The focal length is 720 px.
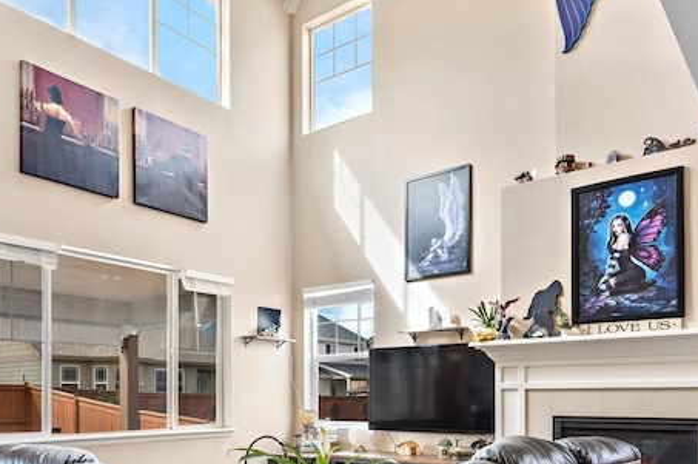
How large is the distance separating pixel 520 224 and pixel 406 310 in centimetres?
155

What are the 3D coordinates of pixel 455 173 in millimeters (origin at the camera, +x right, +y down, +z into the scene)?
(972, -535, 6740)

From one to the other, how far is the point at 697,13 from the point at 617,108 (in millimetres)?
2310

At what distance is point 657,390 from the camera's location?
4.93m

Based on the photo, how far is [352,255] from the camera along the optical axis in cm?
741

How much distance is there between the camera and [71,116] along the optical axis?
5730 millimetres

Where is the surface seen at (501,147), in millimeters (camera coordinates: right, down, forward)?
(1338, -743, 6503)

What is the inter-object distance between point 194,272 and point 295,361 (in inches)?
66.4

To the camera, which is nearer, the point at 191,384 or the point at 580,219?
the point at 580,219

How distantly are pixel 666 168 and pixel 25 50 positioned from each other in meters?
4.81

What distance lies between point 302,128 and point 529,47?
8.78 ft

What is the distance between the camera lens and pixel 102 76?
608cm

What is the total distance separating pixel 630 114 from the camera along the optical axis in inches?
217

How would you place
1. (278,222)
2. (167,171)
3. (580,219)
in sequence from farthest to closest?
(278,222) > (167,171) > (580,219)

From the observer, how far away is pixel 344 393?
738cm

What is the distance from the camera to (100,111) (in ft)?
19.6

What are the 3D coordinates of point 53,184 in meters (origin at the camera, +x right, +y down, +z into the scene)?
(-2.35, -0.38, 5.57)

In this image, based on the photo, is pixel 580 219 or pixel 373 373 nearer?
pixel 580 219

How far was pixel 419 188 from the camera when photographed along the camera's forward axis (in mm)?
6971

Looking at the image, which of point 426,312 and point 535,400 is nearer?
point 535,400

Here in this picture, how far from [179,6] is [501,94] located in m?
3.22

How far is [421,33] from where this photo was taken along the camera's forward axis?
7.23 m

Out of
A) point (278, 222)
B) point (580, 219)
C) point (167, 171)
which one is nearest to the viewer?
point (580, 219)
